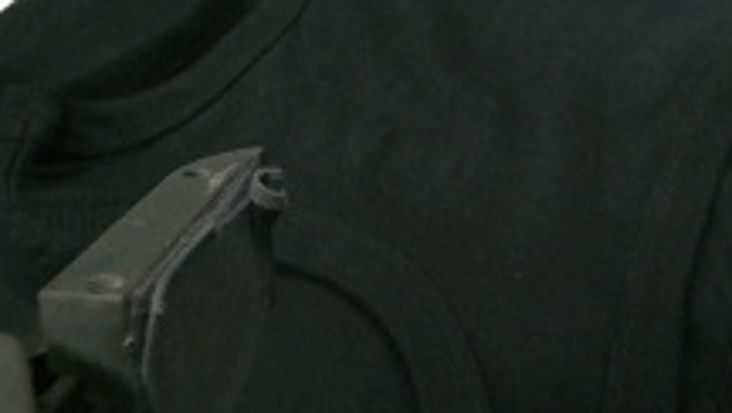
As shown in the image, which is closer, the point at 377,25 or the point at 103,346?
the point at 103,346

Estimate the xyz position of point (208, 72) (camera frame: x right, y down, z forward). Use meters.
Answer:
(-0.049, -0.043, 0.243)

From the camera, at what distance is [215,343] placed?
0.276 ft

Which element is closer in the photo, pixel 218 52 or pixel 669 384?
pixel 669 384

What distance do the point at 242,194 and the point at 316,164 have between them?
0.124m

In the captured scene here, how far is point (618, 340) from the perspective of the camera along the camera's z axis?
0.170m

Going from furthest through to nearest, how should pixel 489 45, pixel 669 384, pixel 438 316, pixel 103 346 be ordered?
pixel 489 45 > pixel 438 316 > pixel 669 384 > pixel 103 346

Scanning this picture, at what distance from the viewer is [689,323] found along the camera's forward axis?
0.170 metres

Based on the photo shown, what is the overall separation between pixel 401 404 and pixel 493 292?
0.035 metres

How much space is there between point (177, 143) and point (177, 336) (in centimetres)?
16.1

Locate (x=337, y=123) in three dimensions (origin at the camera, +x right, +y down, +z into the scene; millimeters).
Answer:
(-8, -25, 222)

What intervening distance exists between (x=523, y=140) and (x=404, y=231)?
44mm

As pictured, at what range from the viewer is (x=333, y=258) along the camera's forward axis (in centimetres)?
19.8

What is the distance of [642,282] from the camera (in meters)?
0.176

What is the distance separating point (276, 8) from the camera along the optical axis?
250 mm

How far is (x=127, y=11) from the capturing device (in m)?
0.275

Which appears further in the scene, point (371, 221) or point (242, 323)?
point (371, 221)

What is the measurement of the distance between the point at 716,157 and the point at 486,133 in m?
0.064

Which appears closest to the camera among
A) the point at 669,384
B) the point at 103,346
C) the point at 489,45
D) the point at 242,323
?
the point at 103,346

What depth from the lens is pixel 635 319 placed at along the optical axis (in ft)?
0.561

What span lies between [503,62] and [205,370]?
0.529ft

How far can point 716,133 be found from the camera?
18.9 centimetres

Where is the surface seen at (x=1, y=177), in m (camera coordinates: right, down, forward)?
(-0.106, -0.009, 0.236)
